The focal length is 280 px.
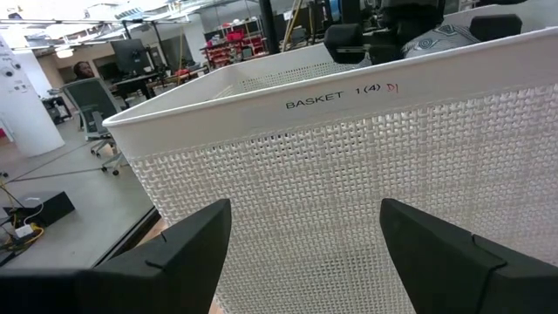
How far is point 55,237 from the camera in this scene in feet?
7.745

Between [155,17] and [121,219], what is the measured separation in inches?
165.64

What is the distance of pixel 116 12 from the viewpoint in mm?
5065

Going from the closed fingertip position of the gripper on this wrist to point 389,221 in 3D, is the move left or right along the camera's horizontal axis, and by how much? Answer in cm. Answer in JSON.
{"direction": "right", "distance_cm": 2.8}

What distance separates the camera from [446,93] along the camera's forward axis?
0.136 m

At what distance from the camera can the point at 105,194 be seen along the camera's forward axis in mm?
2901

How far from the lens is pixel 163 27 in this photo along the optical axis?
5.148 m

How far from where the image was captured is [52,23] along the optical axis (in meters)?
4.774

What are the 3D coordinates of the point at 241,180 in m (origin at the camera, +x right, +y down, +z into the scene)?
(-0.024, 0.012, 0.167)

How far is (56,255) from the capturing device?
211.1 cm

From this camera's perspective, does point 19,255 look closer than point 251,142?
No

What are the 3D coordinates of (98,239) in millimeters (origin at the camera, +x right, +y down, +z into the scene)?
(-1427, 620, 2174)

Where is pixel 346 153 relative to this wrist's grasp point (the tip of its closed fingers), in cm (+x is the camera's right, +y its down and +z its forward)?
(2.5, -2.3, 4.5)

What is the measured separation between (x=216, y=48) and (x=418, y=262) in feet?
19.191

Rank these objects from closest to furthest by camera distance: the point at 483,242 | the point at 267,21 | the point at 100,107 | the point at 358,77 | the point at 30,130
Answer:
1. the point at 483,242
2. the point at 358,77
3. the point at 267,21
4. the point at 100,107
5. the point at 30,130

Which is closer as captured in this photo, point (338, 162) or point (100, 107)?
point (338, 162)

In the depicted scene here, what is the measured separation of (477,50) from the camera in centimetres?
12.7

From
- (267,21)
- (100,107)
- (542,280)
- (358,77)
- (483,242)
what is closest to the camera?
(542,280)

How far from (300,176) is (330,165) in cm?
1.9

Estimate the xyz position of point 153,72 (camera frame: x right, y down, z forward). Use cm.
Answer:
(-204.2, -138.9, 449.0)

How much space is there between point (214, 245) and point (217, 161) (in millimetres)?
82

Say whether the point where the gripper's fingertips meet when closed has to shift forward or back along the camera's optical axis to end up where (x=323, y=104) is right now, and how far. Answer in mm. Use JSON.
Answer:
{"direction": "forward", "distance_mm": 33}

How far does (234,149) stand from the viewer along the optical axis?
0.158 m

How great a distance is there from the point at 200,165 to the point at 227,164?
1.6 cm

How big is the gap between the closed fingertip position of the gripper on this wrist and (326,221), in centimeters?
7.1

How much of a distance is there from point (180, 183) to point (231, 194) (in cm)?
3.2

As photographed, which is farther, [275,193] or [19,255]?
[19,255]
